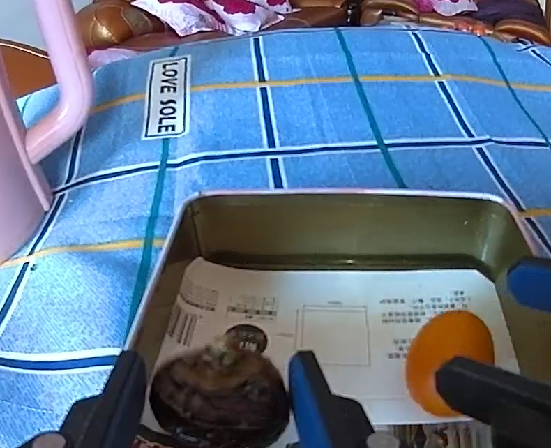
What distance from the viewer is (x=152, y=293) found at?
142 mm

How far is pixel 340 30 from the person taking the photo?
14.84 inches

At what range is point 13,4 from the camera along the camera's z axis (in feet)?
5.66

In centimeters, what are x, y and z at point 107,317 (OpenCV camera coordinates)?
(-7.9, 4.4, 18.8)

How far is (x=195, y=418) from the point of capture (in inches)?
3.82

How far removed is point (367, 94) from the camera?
329mm

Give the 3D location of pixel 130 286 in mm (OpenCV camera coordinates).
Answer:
(-73, 31, 205)

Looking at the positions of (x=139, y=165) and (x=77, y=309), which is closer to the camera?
(x=77, y=309)

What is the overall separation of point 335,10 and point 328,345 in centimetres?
321.2

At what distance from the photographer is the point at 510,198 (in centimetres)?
25.5

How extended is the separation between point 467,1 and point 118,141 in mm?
3420

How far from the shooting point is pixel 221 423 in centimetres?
9.7

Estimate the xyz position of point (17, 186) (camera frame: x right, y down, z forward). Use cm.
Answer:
(-16.3, -2.7, 23.6)

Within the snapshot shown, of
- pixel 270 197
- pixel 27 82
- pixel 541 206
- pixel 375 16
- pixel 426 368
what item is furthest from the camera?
pixel 375 16

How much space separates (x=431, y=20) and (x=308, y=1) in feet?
3.12

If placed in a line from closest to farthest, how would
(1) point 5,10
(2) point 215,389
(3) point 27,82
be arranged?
(2) point 215,389 < (3) point 27,82 < (1) point 5,10

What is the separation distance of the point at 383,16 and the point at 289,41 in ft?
10.02

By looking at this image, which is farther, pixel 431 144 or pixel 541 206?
pixel 431 144

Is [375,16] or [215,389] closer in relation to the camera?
[215,389]

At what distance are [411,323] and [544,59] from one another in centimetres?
38.0

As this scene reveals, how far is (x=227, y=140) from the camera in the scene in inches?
11.82

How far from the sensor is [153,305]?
0.14m

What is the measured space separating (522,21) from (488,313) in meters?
3.47
